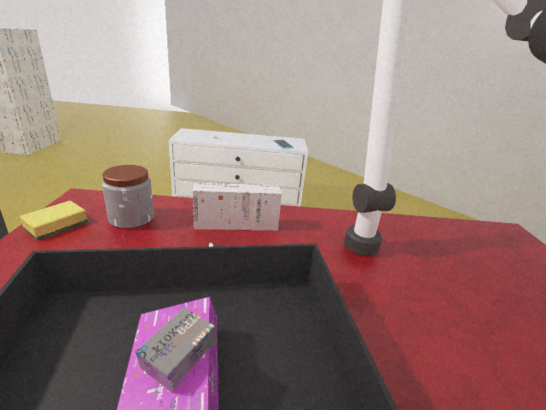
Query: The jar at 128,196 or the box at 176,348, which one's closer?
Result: the box
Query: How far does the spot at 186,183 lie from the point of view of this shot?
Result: 1.811 m
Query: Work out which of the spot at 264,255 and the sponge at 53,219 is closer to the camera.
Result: the spot at 264,255
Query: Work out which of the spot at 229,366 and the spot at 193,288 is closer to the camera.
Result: the spot at 229,366
